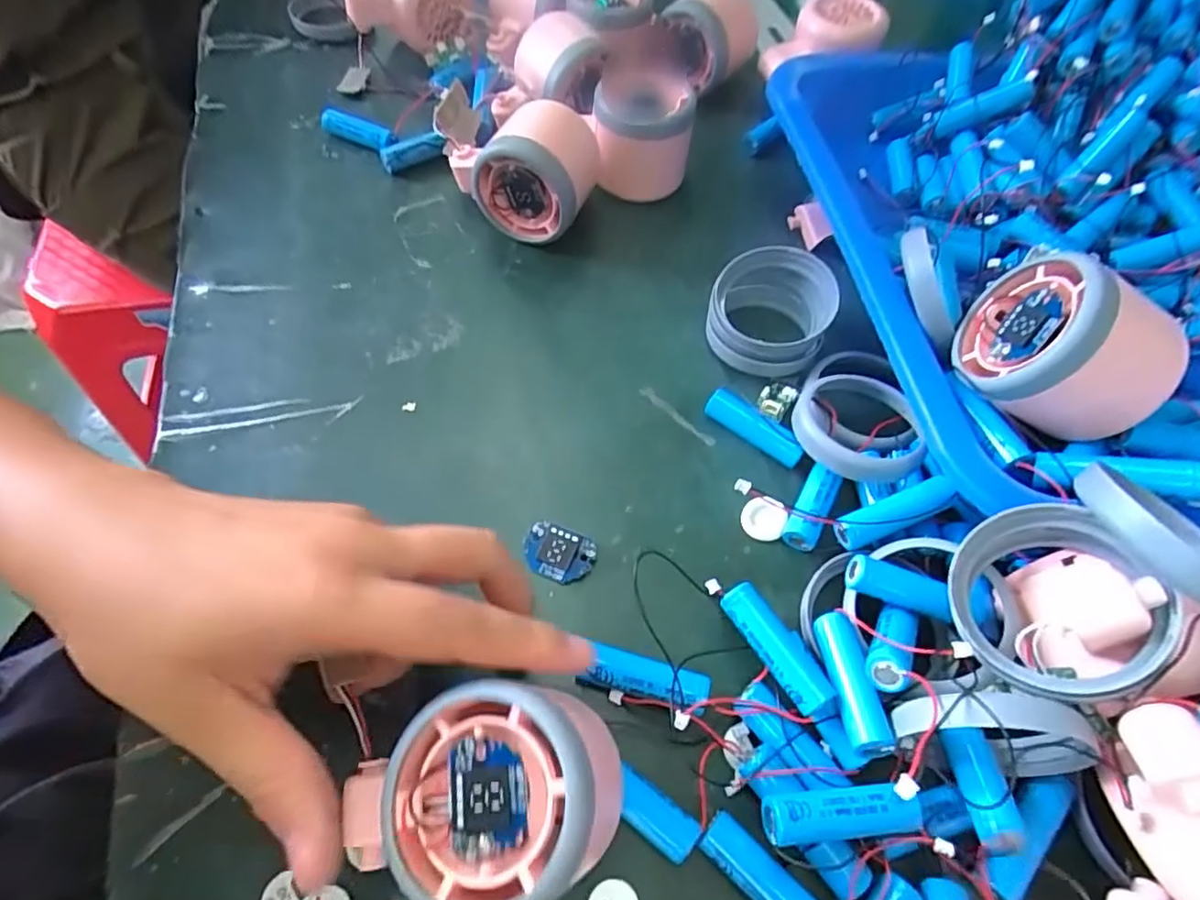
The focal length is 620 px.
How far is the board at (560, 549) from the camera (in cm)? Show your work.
Edge pixels: (524, 539), (593, 568)
Actual size: about 3.1 cm
Size in the image = sqrt((593 - 524)^2 + (568 - 539)^2) = 75 px
Depth = focal length * actual size / size in the image = 620 * 3.1 / 75 = 25.6 cm
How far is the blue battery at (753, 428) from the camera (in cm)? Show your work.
Edge pixels: (709, 397), (802, 458)
Actual size: about 5.1 cm
Size in the image = sqrt((802 - 709)^2 + (458 - 397)^2) = 111 px
Depth = focal length * actual size / size in the image = 620 * 5.1 / 111 = 28.5 cm
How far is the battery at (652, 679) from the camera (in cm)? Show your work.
Edge pixels: (592, 663), (709, 695)
Actual size: about 4.4 cm
Size in the image = sqrt((709 - 592)^2 + (695 - 663)^2) = 121 px
Depth = focal length * actual size / size in the image = 620 * 4.4 / 121 = 22.5 cm
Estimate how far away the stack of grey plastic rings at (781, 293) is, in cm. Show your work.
Edge pixels: (707, 309), (838, 309)
Actual size: about 6.6 cm
Size in the image = 838 - 707 = 131 px
Depth = focal length * actual size / size in the image = 620 * 6.6 / 131 = 31.2 cm
